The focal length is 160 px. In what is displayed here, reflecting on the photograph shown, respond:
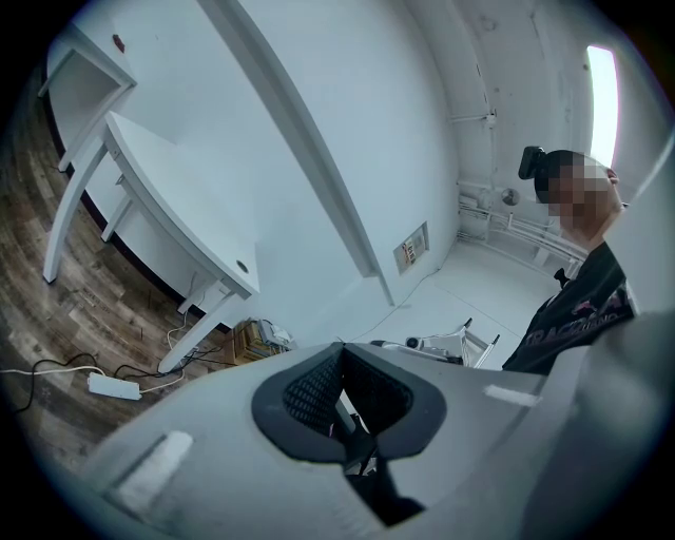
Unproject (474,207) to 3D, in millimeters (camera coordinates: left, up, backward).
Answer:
(-1789, 782, -1679)

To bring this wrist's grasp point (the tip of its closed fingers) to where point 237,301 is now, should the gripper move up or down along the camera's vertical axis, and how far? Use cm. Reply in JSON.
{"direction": "down", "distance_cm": 7.7}

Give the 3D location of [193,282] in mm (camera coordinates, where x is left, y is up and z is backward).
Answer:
(958, -106, -836)

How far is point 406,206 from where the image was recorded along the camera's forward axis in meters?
1.34

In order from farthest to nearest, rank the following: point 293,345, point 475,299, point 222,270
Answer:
1. point 475,299
2. point 293,345
3. point 222,270

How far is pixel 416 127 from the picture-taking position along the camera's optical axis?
40.17 inches

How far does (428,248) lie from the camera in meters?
1.83

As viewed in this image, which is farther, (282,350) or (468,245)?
(468,245)

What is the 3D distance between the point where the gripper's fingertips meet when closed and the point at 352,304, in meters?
1.61

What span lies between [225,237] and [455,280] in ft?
8.21

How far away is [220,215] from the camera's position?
27.23 inches

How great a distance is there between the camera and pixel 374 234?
128.5 centimetres

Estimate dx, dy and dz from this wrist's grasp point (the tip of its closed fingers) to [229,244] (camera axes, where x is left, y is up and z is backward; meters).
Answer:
(0.457, 0.143, -0.467)

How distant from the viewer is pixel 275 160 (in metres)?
0.83

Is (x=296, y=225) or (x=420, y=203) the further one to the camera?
(x=420, y=203)

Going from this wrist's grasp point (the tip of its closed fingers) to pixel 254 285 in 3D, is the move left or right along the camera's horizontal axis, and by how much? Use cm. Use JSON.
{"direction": "left", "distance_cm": 32.2}

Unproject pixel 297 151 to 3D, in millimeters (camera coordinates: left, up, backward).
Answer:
(257, 717, -856)

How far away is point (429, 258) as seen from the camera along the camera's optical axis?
1.95 m

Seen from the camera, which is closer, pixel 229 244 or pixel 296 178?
pixel 229 244

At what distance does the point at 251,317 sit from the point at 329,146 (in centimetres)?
134.3

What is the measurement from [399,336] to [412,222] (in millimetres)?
1305

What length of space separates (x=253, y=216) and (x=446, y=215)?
213.4cm

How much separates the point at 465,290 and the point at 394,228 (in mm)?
1405

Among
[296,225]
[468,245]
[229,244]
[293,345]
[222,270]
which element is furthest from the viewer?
[468,245]

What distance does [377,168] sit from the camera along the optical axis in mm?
1036

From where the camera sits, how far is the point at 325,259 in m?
1.31

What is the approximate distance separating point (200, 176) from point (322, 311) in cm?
142.7
